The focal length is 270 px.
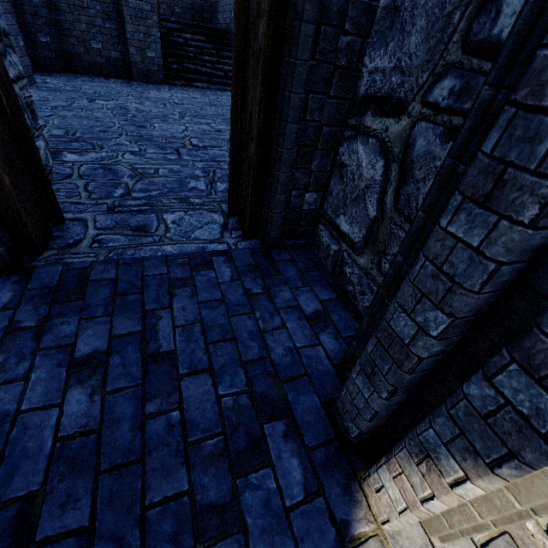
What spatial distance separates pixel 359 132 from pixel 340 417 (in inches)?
74.1

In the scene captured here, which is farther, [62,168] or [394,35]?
[62,168]

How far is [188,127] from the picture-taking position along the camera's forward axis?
5.80m

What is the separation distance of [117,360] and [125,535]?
0.81 metres

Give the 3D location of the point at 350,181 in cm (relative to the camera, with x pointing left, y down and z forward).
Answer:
(-60, -72, 213)

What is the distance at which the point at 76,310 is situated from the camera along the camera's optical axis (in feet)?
6.03

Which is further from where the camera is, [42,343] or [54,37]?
[54,37]

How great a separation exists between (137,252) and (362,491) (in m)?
2.29

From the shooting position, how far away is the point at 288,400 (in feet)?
5.13

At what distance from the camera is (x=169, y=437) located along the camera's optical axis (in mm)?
1341

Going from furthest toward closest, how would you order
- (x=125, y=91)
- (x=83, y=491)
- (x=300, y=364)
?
1. (x=125, y=91)
2. (x=300, y=364)
3. (x=83, y=491)

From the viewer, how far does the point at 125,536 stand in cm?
106

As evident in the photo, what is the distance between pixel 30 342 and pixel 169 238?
1320 millimetres

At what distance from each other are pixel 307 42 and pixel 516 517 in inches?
96.5

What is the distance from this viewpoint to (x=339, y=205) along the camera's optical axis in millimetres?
2307

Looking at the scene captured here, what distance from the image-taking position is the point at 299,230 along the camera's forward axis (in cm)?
282

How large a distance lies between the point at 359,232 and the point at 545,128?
155 centimetres

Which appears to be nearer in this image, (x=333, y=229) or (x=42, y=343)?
(x=42, y=343)

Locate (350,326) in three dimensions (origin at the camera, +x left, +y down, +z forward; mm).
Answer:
(-577, 396, 2062)

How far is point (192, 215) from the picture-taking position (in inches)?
118

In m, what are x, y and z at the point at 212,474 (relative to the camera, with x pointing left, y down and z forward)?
(0.28, 0.92, 1.25)

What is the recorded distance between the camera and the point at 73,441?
127 cm

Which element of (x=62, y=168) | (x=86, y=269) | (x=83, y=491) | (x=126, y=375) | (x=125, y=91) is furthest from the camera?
(x=125, y=91)
